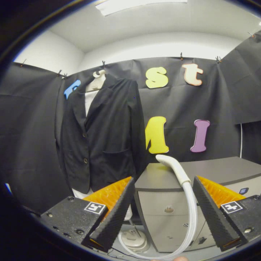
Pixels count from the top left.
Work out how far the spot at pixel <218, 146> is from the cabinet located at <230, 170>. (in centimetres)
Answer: 56.3 cm
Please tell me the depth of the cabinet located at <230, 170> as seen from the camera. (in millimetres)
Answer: 302 mm
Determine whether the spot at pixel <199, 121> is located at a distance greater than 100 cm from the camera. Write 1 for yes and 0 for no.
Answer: 0
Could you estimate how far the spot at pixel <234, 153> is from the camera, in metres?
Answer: 0.662 m
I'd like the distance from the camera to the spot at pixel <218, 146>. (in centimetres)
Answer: 75.6 cm
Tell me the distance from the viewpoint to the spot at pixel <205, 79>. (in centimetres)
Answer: 76.6 cm
